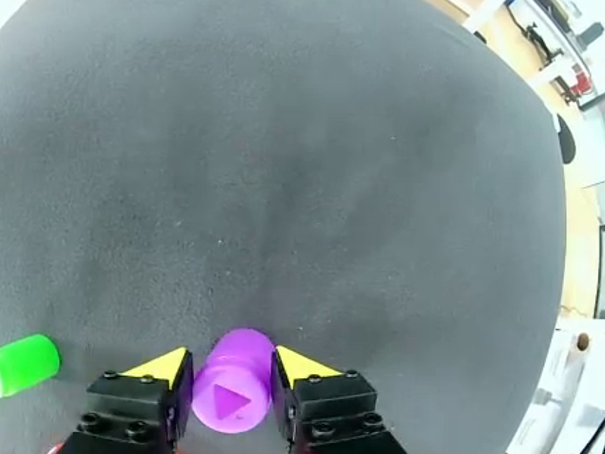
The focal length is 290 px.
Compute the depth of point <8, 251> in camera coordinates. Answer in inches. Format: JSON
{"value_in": 4}

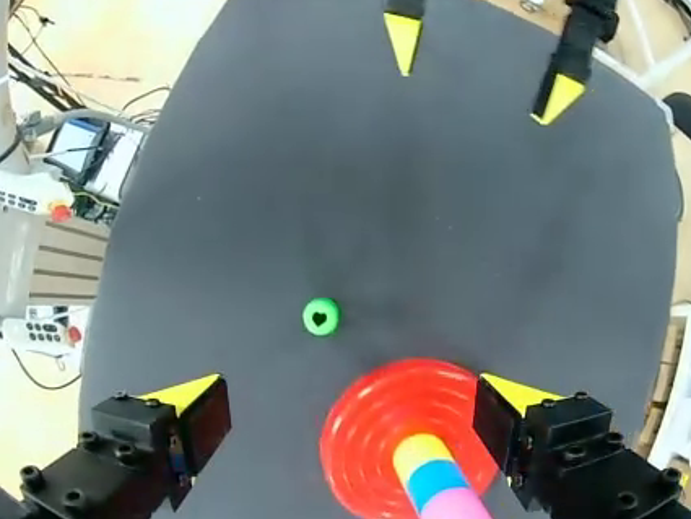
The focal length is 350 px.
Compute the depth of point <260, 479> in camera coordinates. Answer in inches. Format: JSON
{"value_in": 11}

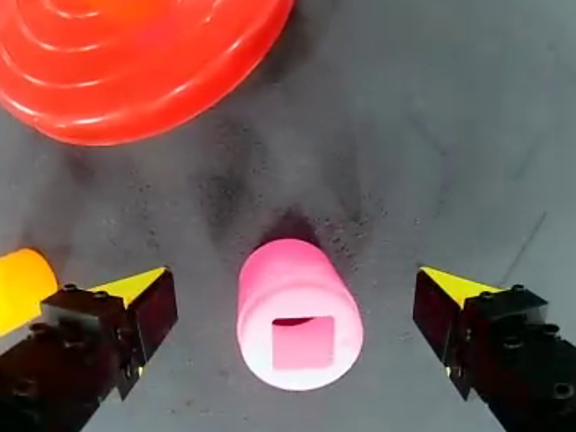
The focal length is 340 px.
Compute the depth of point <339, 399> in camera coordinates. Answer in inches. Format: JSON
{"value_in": 6}

